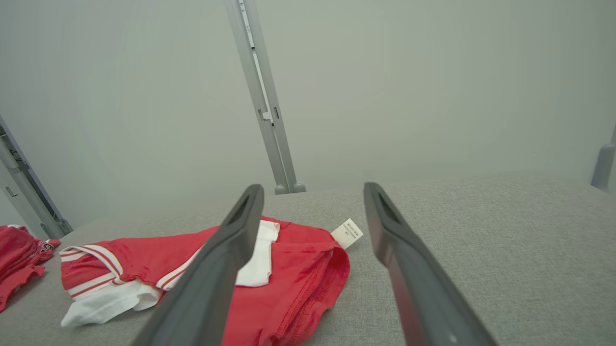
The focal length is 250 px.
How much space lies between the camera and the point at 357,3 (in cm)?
63.4

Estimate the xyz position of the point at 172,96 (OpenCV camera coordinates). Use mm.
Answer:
(-433, -244, 789)

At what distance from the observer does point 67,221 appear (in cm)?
104.2

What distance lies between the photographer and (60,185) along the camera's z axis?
969 millimetres

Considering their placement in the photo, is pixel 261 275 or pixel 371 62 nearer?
pixel 261 275

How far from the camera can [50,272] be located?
41.3cm

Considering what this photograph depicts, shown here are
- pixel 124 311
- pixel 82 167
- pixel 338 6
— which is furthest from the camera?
pixel 82 167

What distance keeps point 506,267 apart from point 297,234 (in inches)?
9.44

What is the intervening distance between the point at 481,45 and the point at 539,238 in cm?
57.2

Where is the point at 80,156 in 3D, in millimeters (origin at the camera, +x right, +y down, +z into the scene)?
(-855, -60, 908)

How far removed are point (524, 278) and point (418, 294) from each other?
266 millimetres

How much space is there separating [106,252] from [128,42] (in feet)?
2.25

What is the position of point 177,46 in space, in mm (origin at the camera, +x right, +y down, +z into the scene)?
(-386, -376, 724)

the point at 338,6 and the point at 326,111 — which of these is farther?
the point at 326,111

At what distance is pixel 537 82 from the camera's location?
659 mm

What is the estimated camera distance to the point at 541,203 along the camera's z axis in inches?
13.52

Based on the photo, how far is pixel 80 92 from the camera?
80.6cm

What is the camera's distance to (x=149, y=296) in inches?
11.39

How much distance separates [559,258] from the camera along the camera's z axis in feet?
0.84

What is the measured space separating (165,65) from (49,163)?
2.194 ft

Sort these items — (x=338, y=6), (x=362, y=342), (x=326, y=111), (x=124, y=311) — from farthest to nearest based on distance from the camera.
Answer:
(x=326, y=111)
(x=338, y=6)
(x=124, y=311)
(x=362, y=342)

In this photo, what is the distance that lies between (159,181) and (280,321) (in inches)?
35.16

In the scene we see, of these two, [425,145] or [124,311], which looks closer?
[124,311]
